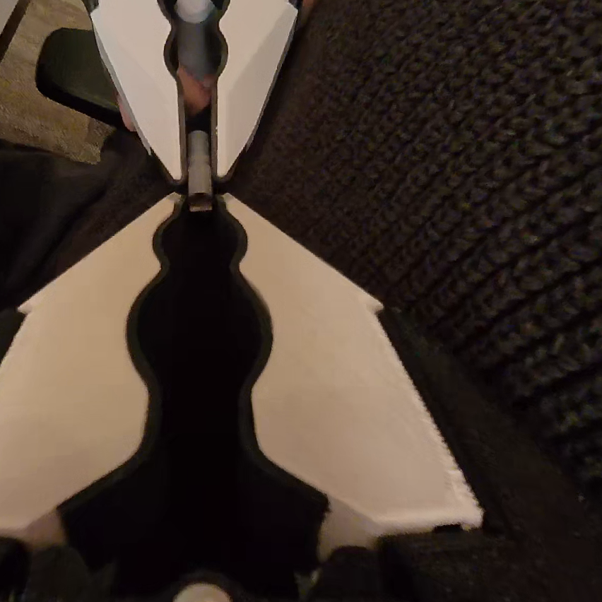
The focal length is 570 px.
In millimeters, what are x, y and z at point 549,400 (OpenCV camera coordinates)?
(36, 14, 95)

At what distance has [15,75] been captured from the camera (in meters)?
1.165

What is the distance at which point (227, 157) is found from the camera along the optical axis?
0.155 meters

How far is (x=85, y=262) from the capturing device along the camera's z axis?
0.331 ft

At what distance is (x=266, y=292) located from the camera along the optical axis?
3.94 inches

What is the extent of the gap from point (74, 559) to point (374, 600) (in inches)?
1.21

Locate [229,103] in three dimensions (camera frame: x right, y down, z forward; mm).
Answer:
(-21, -57, 156)

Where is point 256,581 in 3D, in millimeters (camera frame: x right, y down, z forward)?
(-11, 61, 131)

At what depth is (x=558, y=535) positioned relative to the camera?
71 mm

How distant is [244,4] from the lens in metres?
0.170

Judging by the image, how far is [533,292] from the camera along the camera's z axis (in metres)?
0.099

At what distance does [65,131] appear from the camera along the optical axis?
1175 mm

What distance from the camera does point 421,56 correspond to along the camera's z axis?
128 mm
